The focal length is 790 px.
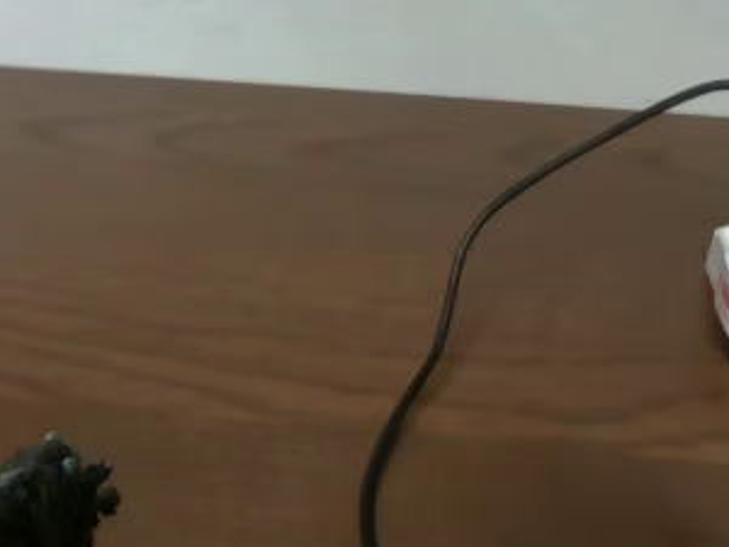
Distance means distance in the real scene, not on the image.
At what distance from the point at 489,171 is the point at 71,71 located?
1.196 ft

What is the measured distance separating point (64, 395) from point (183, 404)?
0.168 feet

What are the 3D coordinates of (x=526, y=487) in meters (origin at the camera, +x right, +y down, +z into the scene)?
(0.062, 0.081, 0.301)

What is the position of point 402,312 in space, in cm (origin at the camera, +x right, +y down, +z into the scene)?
(2.0, 1.9, 39.0)

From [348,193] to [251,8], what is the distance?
207 mm

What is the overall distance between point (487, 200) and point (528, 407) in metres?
0.18

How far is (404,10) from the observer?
583 millimetres

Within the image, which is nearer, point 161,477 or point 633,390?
point 161,477

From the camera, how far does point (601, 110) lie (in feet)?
1.91

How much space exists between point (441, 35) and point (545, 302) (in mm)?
280

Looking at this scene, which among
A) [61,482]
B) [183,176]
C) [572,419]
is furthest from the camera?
[183,176]

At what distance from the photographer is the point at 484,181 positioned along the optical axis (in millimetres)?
495

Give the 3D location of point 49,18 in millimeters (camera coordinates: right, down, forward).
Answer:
(-244, -201, 637)

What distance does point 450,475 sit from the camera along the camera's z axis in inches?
12.10

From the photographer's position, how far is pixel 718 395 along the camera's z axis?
0.34 meters

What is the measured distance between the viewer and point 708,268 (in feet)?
1.30

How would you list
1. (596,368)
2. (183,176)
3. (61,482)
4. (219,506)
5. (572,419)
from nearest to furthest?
1. (61,482)
2. (219,506)
3. (572,419)
4. (596,368)
5. (183,176)

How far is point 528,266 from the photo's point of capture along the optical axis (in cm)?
41.7

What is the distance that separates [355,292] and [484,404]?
99 mm

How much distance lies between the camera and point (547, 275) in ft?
1.35

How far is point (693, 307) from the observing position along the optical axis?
38.5cm

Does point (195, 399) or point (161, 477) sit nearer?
point (161, 477)
